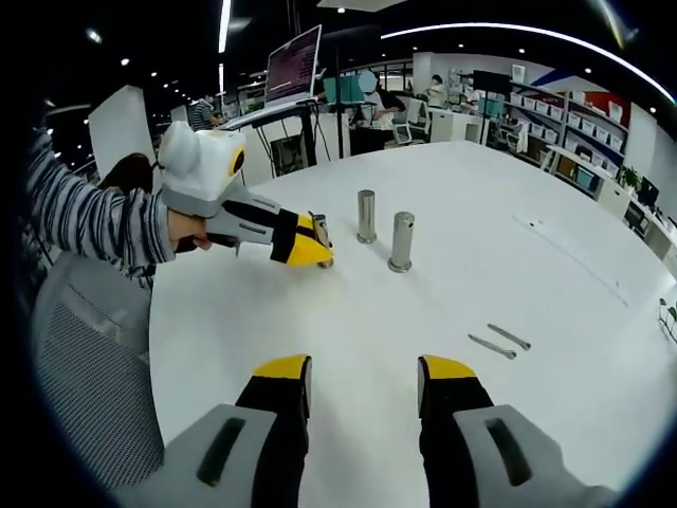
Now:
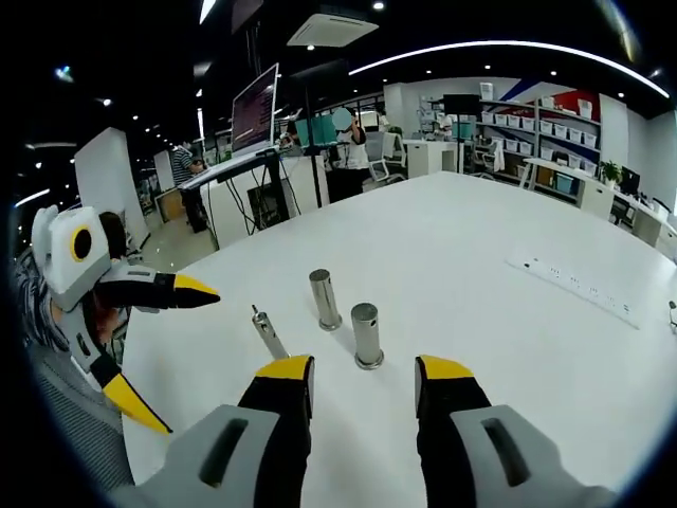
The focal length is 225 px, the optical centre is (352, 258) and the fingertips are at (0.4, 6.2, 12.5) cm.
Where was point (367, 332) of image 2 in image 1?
[404, 233]
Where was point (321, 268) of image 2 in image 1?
[366, 189]
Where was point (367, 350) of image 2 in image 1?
[400, 255]
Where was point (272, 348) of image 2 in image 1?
[324, 244]
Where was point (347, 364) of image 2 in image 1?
[380, 268]
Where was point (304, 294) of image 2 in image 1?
[342, 217]
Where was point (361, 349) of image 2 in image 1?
[395, 253]
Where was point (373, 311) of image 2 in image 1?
[411, 216]
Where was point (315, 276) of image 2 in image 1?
[363, 193]
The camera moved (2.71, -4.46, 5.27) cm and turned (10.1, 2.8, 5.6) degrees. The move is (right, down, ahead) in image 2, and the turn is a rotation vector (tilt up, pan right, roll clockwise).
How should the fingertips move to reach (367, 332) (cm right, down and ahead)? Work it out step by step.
Match in image 1: (404, 233)
Lens distortion: small
Corrected for the turn = (404, 233) rotated by (-10.1, -2.8, -5.6) degrees = (392, 268)
Parallax in y = 268 - 332 = -64 px
Pixels from centre = 268 - 258 = 10 px
Depth = (focal length × move down - pixels from centre × move ahead) / parallax = (225 × (-4.46) - 10 × 5.27) / (-64) = (-1003.5 - 52.7) / (-64) = -1056.2 / (-64) = 16.5 cm
Right of the camera ≈ 1.2 cm
Down from the camera ≈ 5.6 cm
Offset = (right, down, depth) - fingertips = (1.2, 5.6, 16.5) - (0.4, 6.2, 12.5) = (0.8, -0.6, 4.0) cm
Would the fingertips close on that exact spot? no
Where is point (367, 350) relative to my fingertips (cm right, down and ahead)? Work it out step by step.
Match in image 1: (400, 255)
Lens distortion: too large to triangulate
Estimated depth ≈ 17.2 cm
Right of the camera ≈ 1.2 cm
Down from the camera ≈ 7.5 cm
Offset = (right, down, depth) - fingertips = (1.2, 7.5, 17.2) - (0.4, 6.2, 12.5) = (0.8, 1.3, 4.7) cm
Would the fingertips close on that exact spot? no
